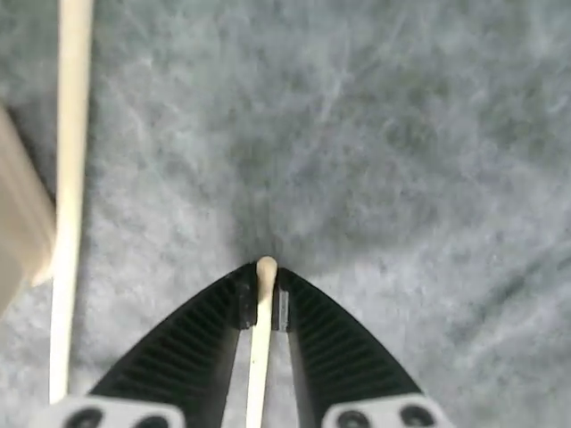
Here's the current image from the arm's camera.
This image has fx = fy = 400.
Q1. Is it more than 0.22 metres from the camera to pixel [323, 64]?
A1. no

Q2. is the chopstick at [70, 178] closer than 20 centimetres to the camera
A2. yes

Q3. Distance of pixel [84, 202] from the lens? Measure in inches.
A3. ~4.4 inches

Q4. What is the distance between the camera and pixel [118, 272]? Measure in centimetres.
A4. ~12.4 centimetres

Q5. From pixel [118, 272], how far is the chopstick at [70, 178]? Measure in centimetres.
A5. ~3.3 centimetres

